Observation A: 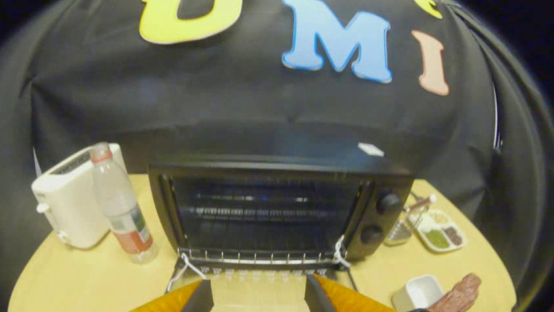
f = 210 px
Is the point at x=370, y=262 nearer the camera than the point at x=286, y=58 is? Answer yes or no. Yes.
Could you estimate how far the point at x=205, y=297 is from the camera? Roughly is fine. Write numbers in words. One hundred three millimetres.
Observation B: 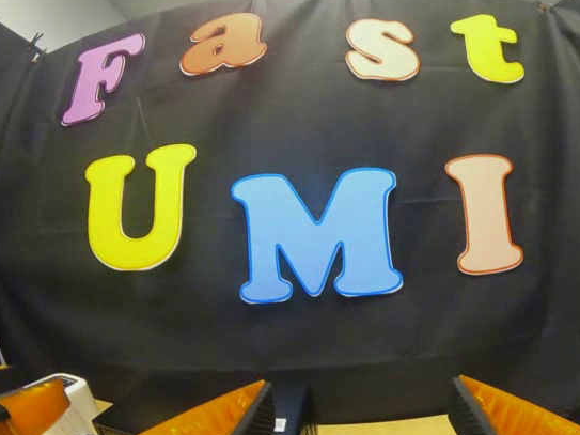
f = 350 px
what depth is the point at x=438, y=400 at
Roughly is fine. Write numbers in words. Six hundred sixteen millimetres.
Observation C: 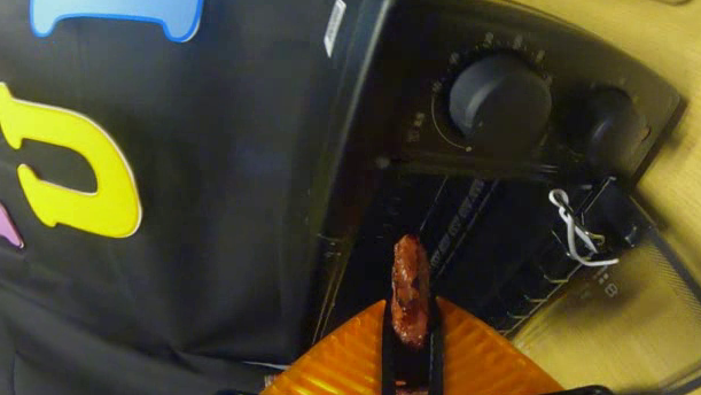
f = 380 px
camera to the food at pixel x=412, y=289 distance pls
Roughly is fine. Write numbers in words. One hundred fourteen millimetres.
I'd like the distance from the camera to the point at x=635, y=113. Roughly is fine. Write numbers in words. One hundred twenty-one millimetres.
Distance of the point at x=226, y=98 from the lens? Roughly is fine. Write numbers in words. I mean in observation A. Five hundred twenty-seven millimetres.
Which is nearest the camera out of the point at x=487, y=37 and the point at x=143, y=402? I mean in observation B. The point at x=143, y=402.
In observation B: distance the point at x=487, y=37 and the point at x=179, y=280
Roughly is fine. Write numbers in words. One thousand ninety-seven millimetres.
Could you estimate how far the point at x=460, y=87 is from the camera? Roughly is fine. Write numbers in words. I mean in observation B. Seven hundred twenty-three millimetres.
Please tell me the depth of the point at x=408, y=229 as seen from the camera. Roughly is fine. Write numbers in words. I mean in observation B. Six hundred ninety-three millimetres.
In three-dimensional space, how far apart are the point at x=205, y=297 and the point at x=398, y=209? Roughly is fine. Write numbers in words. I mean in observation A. Two hundred sixty-five millimetres.
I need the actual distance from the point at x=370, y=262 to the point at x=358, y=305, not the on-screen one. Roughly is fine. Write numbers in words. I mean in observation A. Two hundred seventy-seven millimetres.
